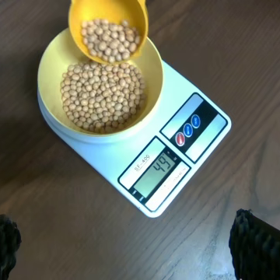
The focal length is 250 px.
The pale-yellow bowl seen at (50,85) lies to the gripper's left.
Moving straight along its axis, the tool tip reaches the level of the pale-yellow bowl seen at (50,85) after 7.1 inches.
